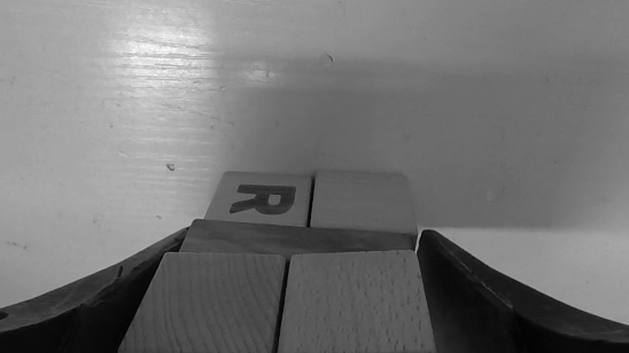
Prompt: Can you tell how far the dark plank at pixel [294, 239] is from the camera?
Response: 11.8 centimetres

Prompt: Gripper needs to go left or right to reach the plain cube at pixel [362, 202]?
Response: right

